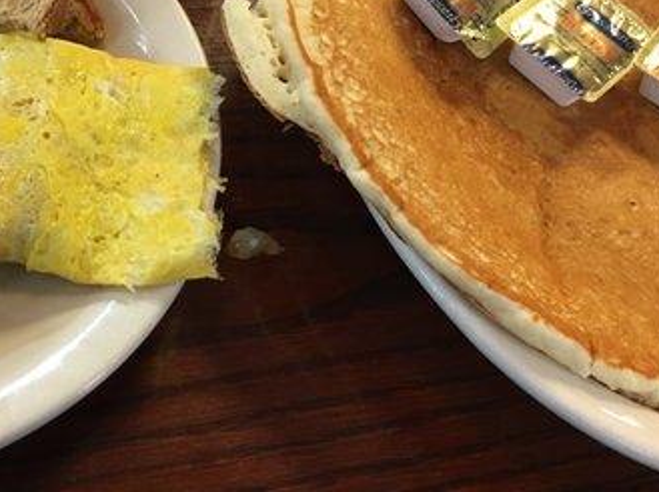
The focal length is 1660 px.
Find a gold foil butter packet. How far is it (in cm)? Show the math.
Pixel: (573, 37)
Opposite edges: (501, 17), (635, 57)
Apparent size = √((635 - 501)² + (57 - 17)²) = 140 px
Actual size ≈ 4.4 cm
Depth = focal length × actual size / apparent size = 1660 × 4.4 / 140 = 52.2 cm
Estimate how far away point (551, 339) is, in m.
0.45
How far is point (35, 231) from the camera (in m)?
0.47
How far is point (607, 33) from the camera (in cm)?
52.0
